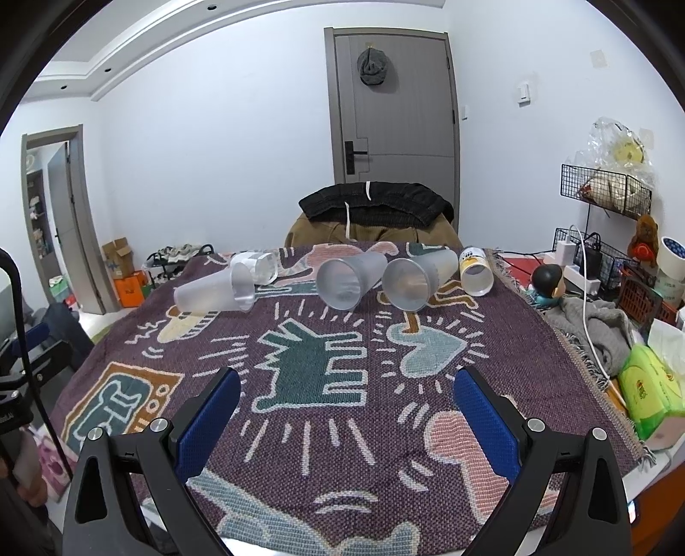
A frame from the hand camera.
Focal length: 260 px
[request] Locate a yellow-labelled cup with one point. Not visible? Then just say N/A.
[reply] (475, 273)
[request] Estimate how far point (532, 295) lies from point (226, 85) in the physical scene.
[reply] around 216.8 centimetres
